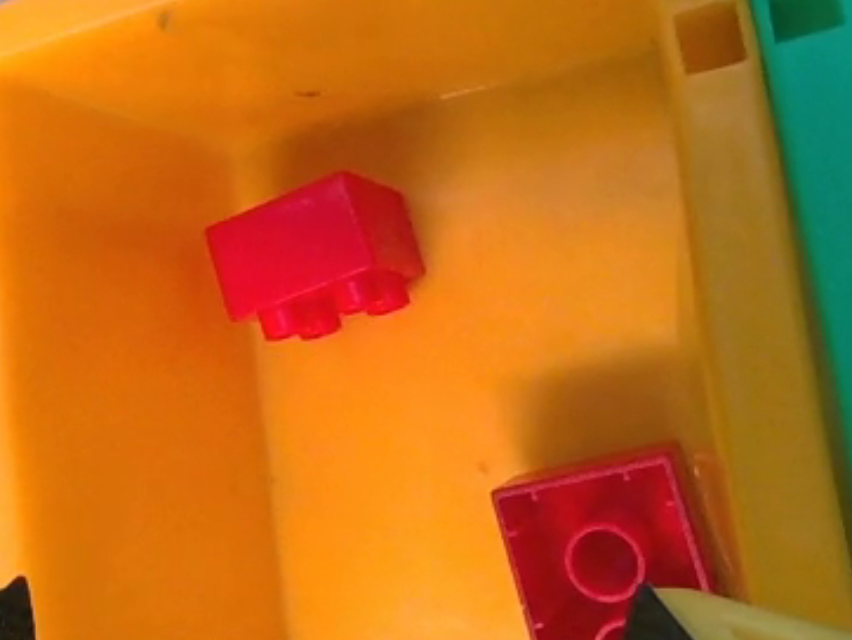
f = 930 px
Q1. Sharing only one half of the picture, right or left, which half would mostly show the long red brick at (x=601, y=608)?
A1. right

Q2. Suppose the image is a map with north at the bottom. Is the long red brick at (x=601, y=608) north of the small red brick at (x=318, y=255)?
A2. yes

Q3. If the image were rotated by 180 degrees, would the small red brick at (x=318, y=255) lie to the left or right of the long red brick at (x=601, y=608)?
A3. right

